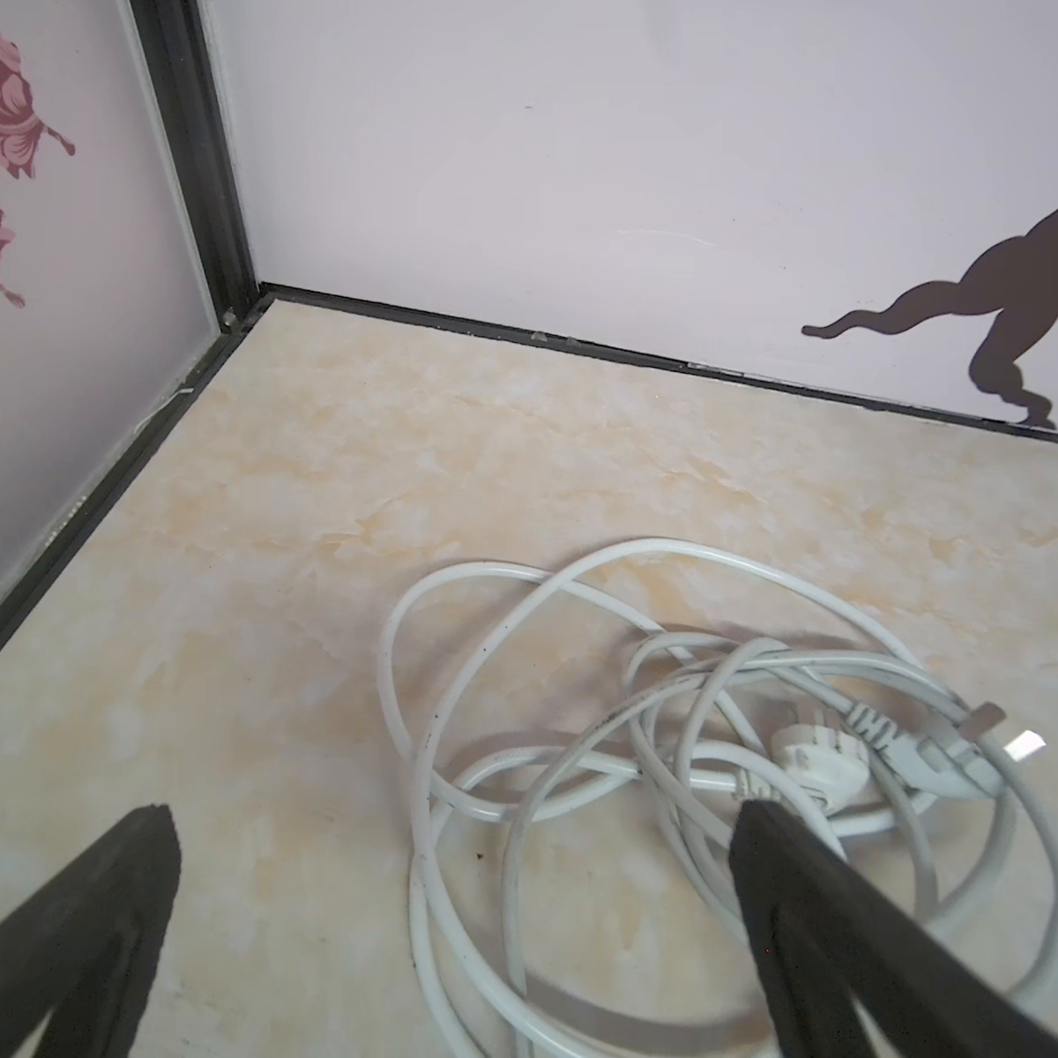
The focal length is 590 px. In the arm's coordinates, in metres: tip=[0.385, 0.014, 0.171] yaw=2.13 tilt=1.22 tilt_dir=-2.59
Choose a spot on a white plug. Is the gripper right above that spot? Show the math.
White plug: at (811, 761)
Where the gripper would land: (429, 981)
Gap right in the picture ≈ 0.152 m
Gap up in the picture ≈ 0.063 m
Picture right, in the arm's axes = (cos(yaw), sin(yaw)) = (cos(2.13), sin(2.13)) = (-0.531, 0.848)
Picture up, in the arm's axes = (-sin(yaw), cos(yaw)) = (-0.848, -0.531)
Move = gap right * picture right + gap up * picture up = 0.152 * (-0.531, 0.848) + 0.063 * (-0.848, -0.531) = (-0.134, 0.095) m
Goal = tip + move = (0.385, 0.014) + (-0.134, 0.095) = (0.251, 0.109) m
Distance to move = sqrt((-0.134)^2 + 0.095^2) = 0.164 m
Lined up (within 0.02 m)? 0.164 >= 0.02, so no
